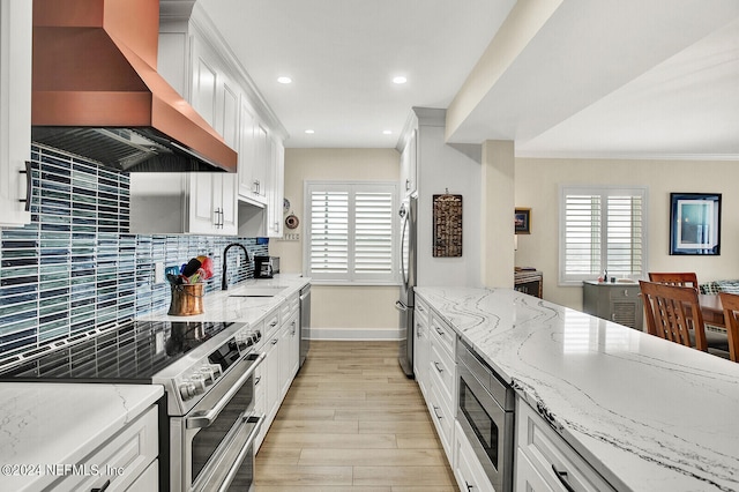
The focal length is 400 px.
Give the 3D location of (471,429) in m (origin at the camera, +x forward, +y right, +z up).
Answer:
(1.77, 0.45, -0.81)

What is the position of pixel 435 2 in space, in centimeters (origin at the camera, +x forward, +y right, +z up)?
(206, 34, 125)

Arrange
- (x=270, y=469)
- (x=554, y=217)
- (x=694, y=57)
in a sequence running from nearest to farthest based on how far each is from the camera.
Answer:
(x=270, y=469) → (x=694, y=57) → (x=554, y=217)

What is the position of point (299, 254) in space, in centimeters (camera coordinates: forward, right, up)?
(530, -92, -11)

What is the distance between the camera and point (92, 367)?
4.26 feet

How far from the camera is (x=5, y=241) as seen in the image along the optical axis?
1.31 m

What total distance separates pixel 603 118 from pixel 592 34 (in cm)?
273

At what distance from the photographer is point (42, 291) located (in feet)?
4.84

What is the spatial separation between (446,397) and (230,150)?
177 cm

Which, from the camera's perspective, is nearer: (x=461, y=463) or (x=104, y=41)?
(x=104, y=41)

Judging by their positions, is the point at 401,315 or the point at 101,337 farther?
the point at 401,315

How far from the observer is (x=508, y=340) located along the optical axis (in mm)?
1730

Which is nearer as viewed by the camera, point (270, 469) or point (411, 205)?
point (270, 469)

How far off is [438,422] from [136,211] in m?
2.13

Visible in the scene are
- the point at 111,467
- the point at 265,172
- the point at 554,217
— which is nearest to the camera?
the point at 111,467

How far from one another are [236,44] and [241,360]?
1.98 meters

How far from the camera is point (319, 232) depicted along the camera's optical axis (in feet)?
17.4

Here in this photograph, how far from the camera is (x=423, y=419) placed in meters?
2.96

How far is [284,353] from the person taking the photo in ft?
10.1

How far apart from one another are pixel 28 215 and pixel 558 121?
3263 mm

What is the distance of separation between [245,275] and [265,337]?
1874 mm

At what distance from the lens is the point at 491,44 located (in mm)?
2426

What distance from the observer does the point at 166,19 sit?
2051mm
